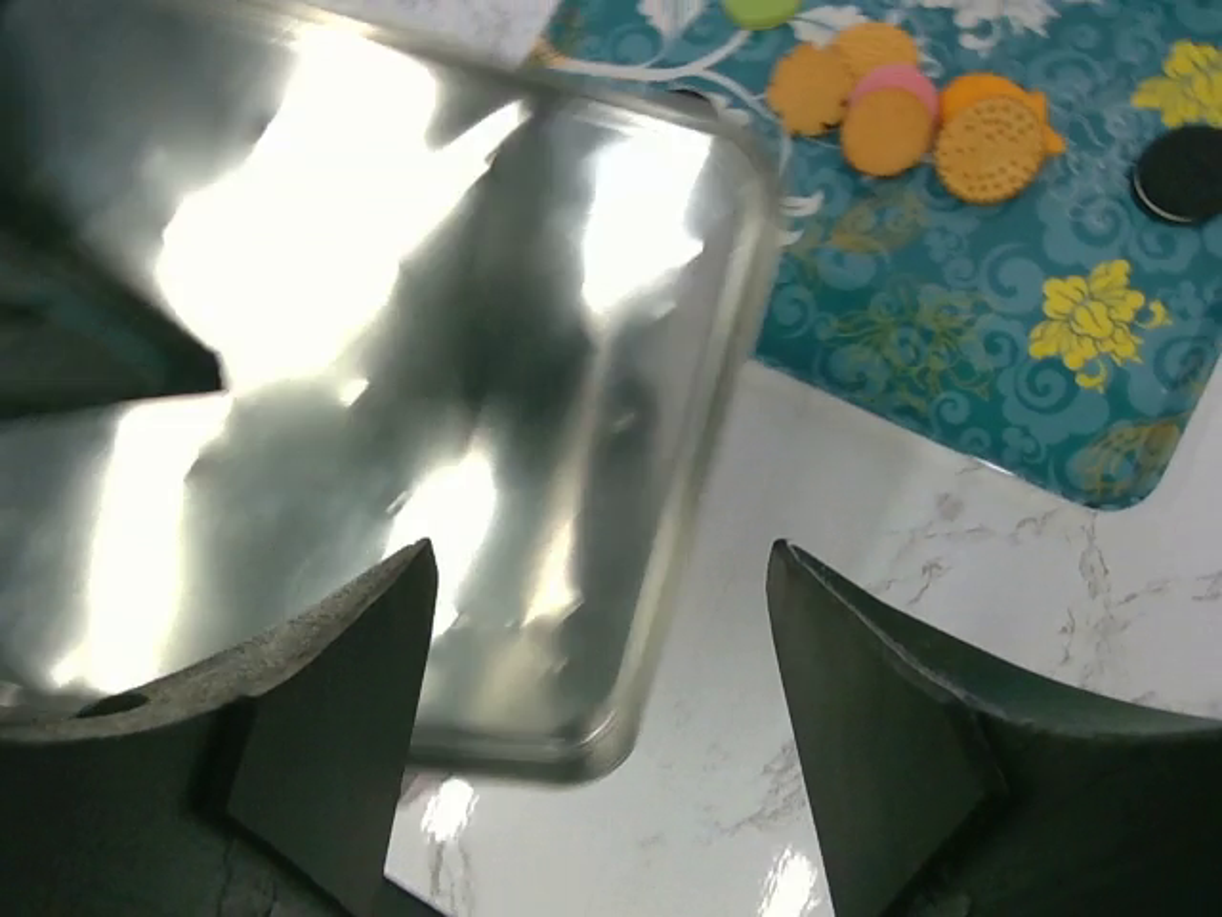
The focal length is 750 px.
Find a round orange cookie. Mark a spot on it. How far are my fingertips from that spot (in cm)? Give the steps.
Where the fingertips would meet: at (597, 564), depth ≈ 14.9 cm
Round orange cookie: at (888, 125), depth ≈ 36.3 cm
Ahead = object depth - fingertip depth = 36.3 - 14.9 = 21.4 cm
Right of the fingertips ≈ 14.0 cm
Down from the fingertips ≈ -18.5 cm
Straight-line distance = sqrt(ahead^2 + right^2 + down^2) = sqrt(21.4^2 + 14.0^2 + (-18.5)^2) = 31.6 cm
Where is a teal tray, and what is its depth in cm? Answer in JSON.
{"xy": [1033, 333], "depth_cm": 35.2}
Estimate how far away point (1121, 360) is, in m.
0.342
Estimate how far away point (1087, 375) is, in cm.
34.4
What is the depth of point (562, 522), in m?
0.203
